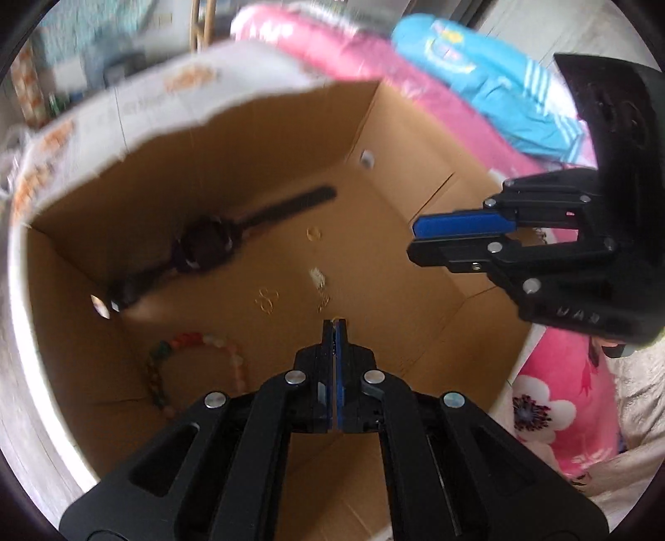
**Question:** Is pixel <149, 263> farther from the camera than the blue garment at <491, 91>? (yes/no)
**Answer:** No

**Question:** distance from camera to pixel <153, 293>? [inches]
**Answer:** Approximately 6.7 in.

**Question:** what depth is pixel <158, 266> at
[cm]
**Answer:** 17.5 cm or so.

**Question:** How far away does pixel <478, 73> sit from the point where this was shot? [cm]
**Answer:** Looks like 39.3 cm.

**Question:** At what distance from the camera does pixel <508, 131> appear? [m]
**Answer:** Looks like 0.457 m.

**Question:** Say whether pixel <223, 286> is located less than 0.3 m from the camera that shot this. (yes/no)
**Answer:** Yes

